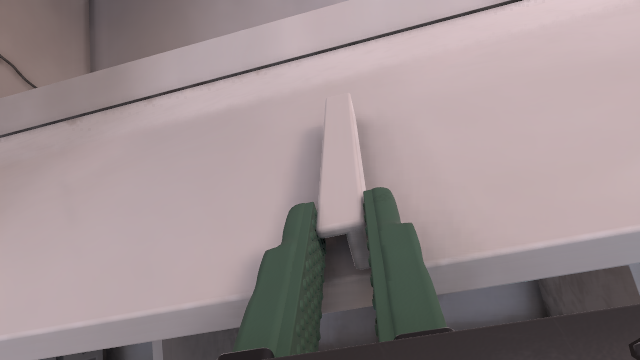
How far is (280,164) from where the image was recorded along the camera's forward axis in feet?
0.81

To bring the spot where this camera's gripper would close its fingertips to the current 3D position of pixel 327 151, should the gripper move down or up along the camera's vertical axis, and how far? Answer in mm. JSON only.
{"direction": "up", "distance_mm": 29}

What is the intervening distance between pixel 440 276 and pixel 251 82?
1.389 feet

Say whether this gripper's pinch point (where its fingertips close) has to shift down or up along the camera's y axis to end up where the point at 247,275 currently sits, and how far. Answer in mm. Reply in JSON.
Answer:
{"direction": "down", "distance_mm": 24}

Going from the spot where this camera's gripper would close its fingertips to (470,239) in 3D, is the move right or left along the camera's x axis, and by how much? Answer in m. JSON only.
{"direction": "right", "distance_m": 0.046}

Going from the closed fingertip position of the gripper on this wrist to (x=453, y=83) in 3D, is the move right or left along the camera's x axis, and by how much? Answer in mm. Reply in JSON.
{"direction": "right", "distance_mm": 94}

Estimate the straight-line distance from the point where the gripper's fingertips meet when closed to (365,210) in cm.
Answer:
2.1

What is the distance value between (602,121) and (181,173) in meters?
0.26

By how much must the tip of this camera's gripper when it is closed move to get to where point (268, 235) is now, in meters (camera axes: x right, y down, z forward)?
(-0.033, 0.011, 0.028)

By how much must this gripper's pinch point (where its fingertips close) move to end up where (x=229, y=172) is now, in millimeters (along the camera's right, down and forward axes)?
(-70, -20, 106)

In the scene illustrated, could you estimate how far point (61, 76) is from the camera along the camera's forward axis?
103.9cm

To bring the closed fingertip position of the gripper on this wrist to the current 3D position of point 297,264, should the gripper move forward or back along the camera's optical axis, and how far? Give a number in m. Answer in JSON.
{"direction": "back", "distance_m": 0.039}

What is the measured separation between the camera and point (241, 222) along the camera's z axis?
0.644 feet

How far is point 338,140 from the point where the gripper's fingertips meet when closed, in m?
0.06

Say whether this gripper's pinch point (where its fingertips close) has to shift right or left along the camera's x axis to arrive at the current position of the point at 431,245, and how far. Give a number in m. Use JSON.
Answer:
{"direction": "right", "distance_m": 0.032}

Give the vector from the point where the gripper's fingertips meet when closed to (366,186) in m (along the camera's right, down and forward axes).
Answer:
(0.014, -0.011, 0.044)

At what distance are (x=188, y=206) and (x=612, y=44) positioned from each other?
318mm

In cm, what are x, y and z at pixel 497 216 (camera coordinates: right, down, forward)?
(6.9, 1.4, 15.0)

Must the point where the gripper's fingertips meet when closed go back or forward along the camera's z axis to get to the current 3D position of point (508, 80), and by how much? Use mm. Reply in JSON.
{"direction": "forward", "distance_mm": 122}

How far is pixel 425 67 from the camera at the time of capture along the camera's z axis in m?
0.36
